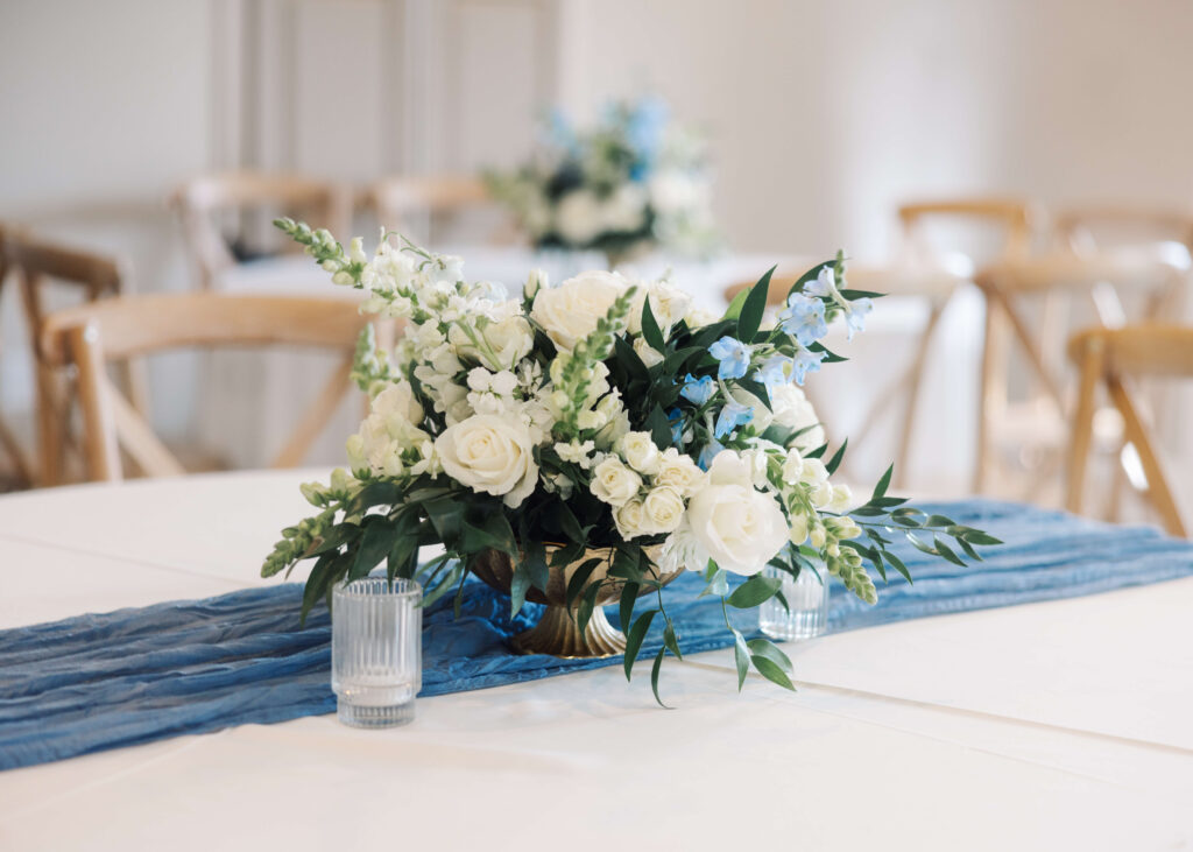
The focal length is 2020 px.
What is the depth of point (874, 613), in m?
1.617
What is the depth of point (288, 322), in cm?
228.6
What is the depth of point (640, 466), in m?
1.342
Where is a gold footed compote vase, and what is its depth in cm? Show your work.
Location: (558, 611)
Edge pixels: (473, 570), (678, 575)
Apparent size = √((678 − 473)² + (575 − 570)²) = 205 px
True size ≈ 15.1 cm
Depth = focal length × true size / apparent size = 2020 × 15.1 / 205 = 148.8 cm
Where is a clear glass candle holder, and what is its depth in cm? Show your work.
Location: (376, 650)
Edge pixels: (375, 727), (379, 579)
Apparent size = √((379 − 375)² + (727 − 579)²) = 148 px
True size ≈ 9.8 cm
Depth = focal length × true size / apparent size = 2020 × 9.8 / 148 = 133.8 cm
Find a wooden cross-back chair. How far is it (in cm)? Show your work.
Location: (178, 332)
Edge pixels: (51, 363), (366, 322)
Apparent size = √((366 − 51)² + (363 − 322)²) = 318 px
True size ≈ 34.6 cm
Depth = focal length × true size / apparent size = 2020 × 34.6 / 318 = 219.8 cm
